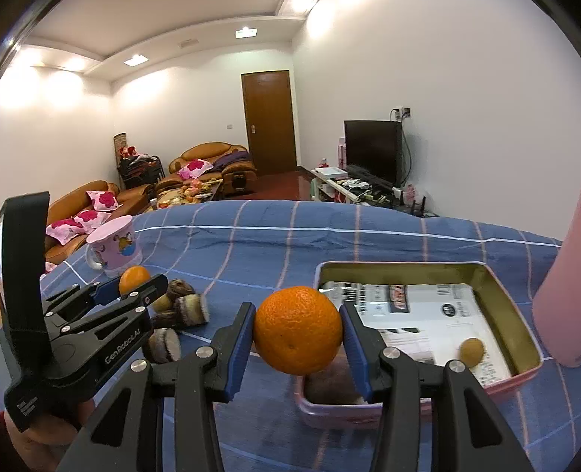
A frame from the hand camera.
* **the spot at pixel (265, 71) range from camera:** 350 cm
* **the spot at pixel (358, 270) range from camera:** 23 cm
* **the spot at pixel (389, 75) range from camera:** 131 cm
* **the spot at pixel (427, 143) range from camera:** 118 cm
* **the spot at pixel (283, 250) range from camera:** 31 cm
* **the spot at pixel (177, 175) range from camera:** 324 cm
